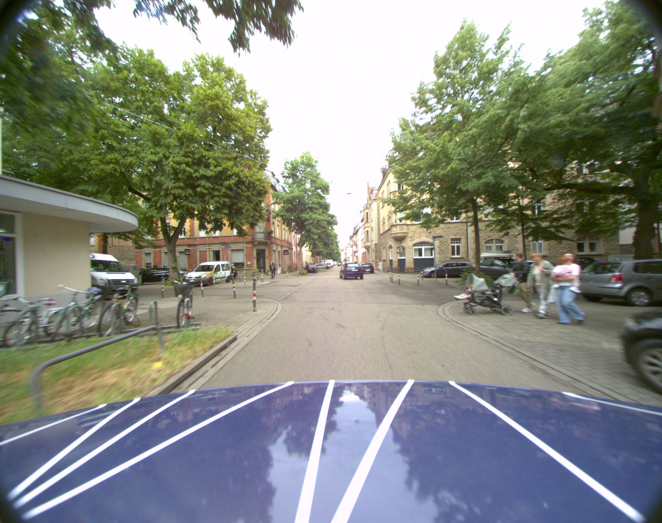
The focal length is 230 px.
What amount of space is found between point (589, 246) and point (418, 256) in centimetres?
1717

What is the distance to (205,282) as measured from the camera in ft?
52.7

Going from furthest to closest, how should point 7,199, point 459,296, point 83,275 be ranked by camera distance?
point 459,296, point 83,275, point 7,199

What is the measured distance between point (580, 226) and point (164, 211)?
25.8 meters

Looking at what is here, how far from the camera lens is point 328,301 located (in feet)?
31.1

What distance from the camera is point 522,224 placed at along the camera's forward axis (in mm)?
14626

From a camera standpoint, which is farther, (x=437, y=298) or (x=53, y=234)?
(x=437, y=298)

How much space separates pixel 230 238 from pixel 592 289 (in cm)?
3043

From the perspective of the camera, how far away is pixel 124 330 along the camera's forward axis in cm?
531

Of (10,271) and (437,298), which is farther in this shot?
(437,298)

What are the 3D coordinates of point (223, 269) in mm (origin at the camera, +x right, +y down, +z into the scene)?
(-8289, 662, 18051)

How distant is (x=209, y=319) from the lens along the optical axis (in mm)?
6776

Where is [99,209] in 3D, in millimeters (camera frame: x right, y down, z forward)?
(-6985, -1565, 7089)

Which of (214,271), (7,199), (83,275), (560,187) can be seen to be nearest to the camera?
(7,199)

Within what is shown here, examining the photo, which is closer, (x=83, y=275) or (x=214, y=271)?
(x=83, y=275)

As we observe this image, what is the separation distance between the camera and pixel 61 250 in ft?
24.0

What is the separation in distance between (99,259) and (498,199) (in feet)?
67.4

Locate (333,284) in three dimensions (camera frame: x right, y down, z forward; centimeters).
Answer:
(18, 162, 1640)

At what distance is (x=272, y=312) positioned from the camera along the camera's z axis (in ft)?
24.7

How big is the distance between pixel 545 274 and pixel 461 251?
810 inches

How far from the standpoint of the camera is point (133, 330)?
5685 millimetres

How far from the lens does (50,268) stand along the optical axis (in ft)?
23.1

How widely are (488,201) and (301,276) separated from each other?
734 inches
